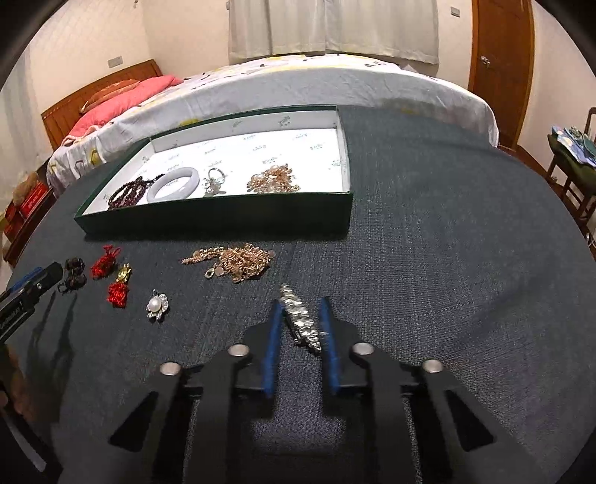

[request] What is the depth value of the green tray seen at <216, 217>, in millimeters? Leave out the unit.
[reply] 161
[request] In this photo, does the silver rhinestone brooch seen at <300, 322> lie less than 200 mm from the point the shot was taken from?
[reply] Yes
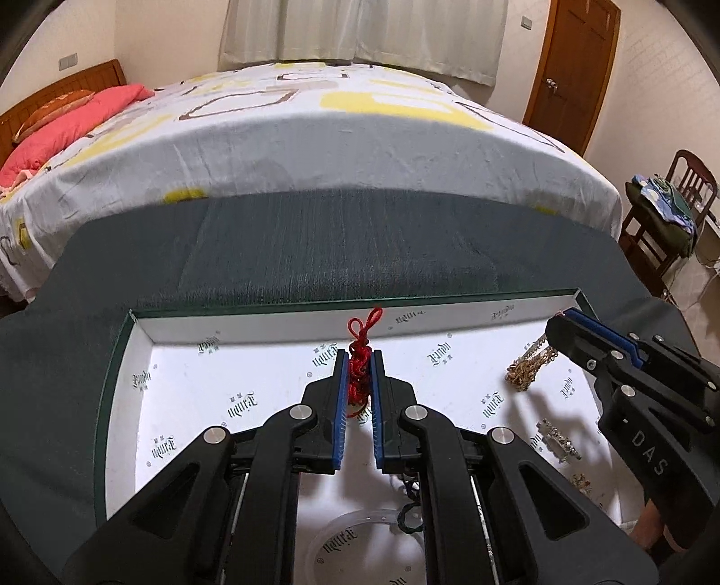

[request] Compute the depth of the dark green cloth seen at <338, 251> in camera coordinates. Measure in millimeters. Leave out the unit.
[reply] 248
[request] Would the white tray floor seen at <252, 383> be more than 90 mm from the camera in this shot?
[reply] Yes
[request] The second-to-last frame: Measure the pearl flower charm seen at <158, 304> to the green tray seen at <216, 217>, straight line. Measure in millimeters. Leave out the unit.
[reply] 76
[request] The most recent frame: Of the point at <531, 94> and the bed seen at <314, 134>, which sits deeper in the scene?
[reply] point at <531, 94>
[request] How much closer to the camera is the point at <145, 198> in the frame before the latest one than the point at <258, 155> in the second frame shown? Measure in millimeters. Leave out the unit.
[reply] 79
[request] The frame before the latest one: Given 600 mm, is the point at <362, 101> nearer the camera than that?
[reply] Yes
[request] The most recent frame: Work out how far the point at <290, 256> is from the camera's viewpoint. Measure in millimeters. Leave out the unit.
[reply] 239
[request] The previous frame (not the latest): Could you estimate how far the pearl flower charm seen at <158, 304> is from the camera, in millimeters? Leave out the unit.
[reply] 129
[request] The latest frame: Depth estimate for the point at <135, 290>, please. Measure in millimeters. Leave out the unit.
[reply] 192
